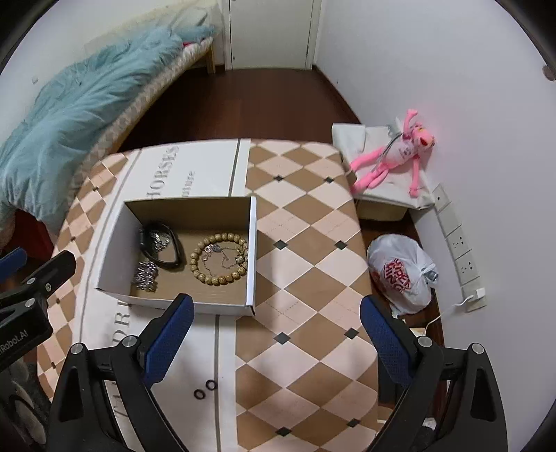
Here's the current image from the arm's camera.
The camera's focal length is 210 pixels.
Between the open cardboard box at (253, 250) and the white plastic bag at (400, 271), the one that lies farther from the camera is the white plastic bag.
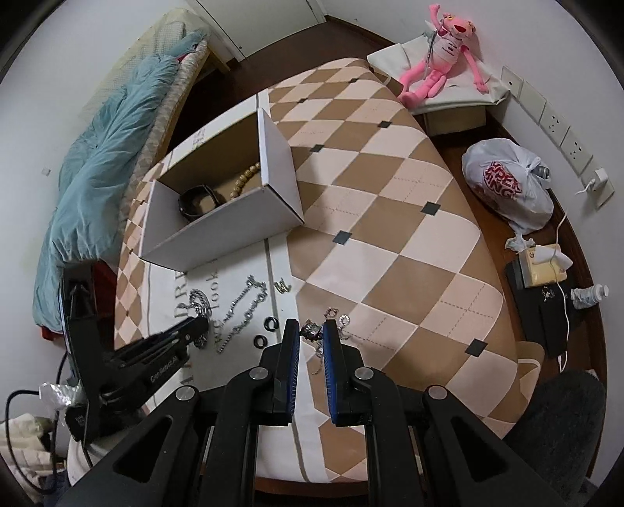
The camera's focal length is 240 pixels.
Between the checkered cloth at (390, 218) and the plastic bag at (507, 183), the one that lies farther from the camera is the plastic bag.
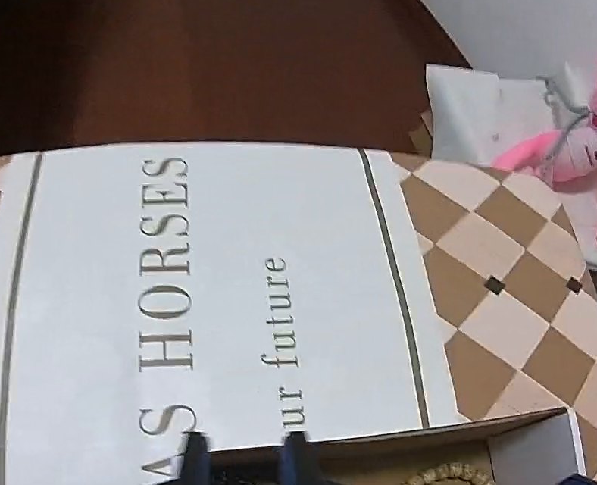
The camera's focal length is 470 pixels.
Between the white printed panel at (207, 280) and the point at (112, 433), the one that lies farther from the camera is the white printed panel at (207, 280).
